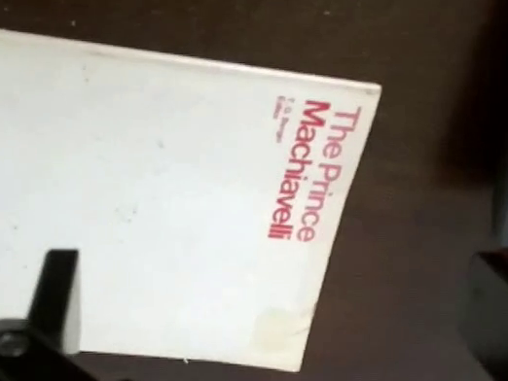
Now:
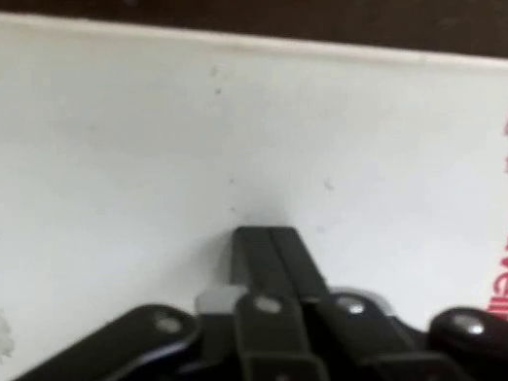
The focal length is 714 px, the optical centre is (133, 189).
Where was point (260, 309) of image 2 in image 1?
on the gripper
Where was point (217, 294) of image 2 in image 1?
moved
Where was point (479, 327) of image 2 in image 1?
on the gripper
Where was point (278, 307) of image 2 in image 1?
on the gripper
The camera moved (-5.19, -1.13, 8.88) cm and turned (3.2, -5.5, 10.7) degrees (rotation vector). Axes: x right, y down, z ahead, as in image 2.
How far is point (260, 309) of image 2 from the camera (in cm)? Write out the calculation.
In image 1: it moves with the camera, so can't triangulate
Depth by eye ≈ 12.6 cm
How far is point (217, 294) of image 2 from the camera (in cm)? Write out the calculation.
In image 1: it moved, so can't triangulate
Depth by eye ≈ 14.4 cm
